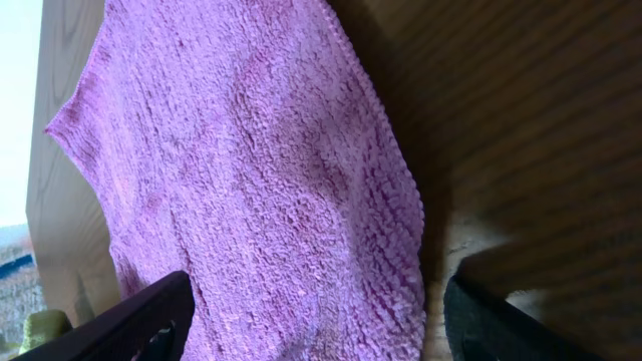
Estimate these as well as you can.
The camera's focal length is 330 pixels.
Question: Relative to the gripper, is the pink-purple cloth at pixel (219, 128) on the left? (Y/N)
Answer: Y

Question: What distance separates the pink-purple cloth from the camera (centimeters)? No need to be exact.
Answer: About 17 cm

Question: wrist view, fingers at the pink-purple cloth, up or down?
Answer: Up

